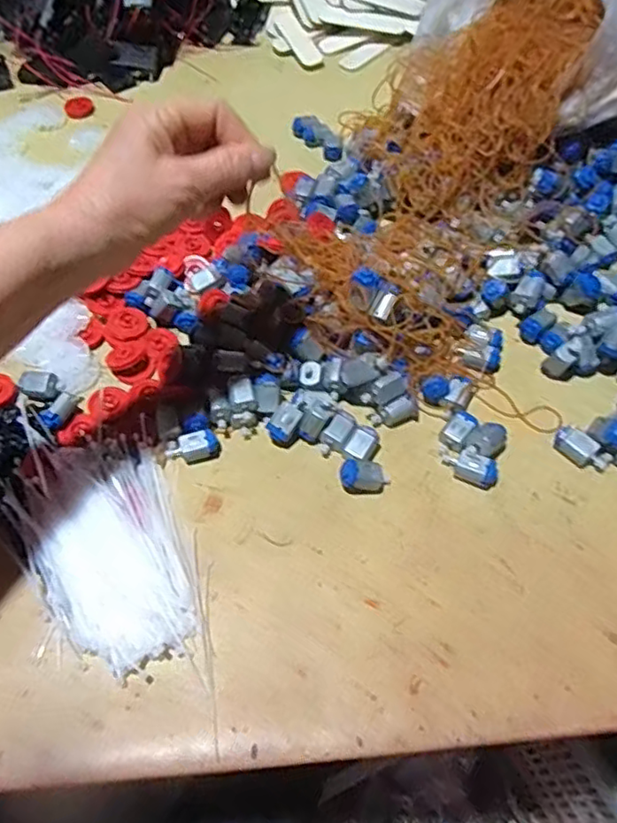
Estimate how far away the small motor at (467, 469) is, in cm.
43.8
